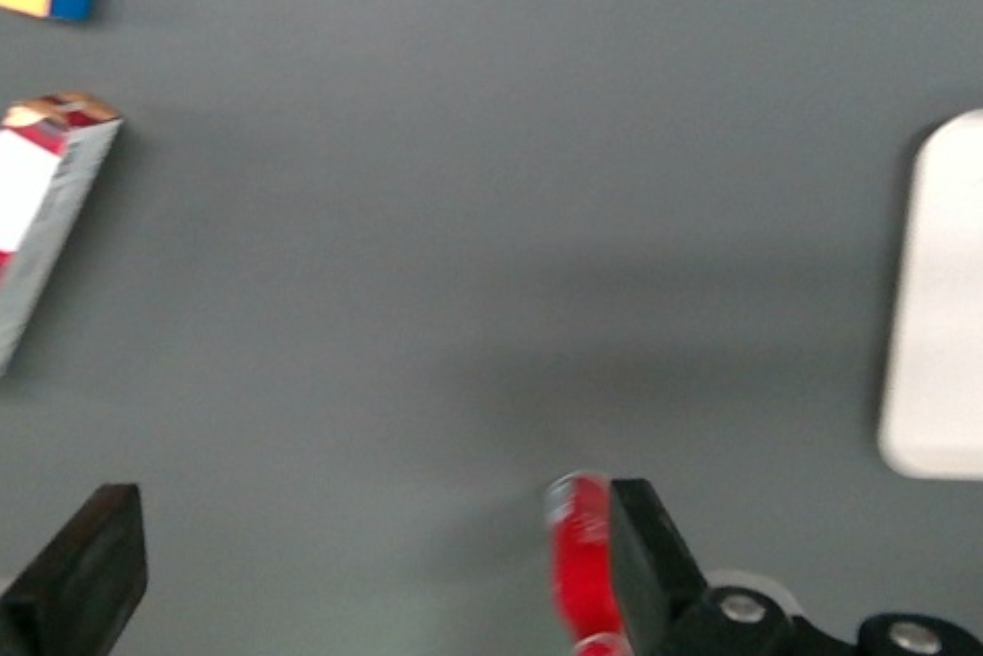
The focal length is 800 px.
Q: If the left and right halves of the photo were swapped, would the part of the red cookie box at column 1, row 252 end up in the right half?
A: Yes
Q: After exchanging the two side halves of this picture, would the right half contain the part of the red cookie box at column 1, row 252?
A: Yes
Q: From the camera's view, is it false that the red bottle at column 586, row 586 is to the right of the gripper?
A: No
